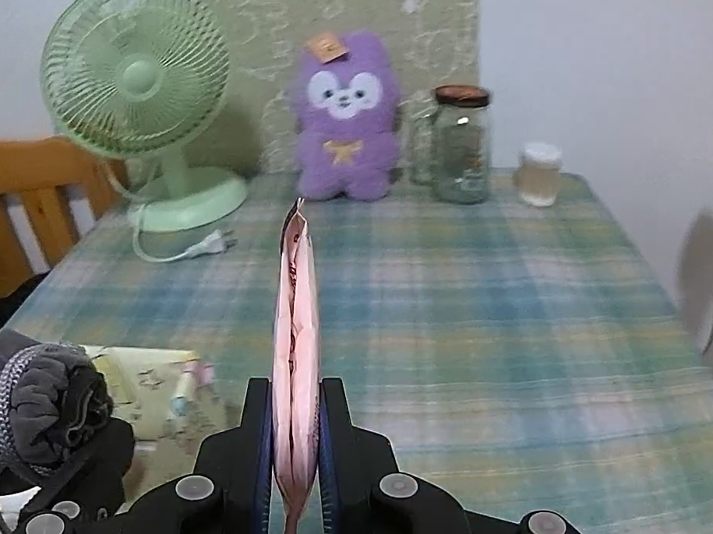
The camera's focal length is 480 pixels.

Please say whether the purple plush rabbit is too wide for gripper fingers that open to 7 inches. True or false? false
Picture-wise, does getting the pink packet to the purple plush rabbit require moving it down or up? up
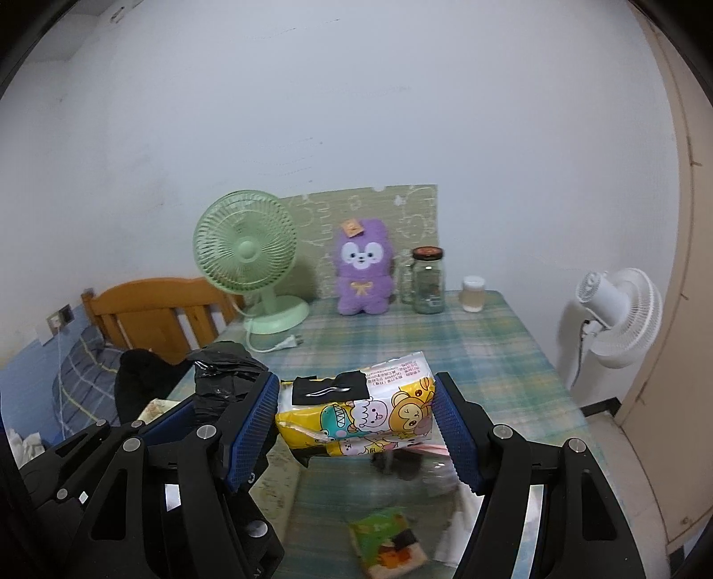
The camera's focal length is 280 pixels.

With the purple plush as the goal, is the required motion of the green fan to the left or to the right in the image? right
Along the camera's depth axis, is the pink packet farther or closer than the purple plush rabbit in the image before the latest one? closer
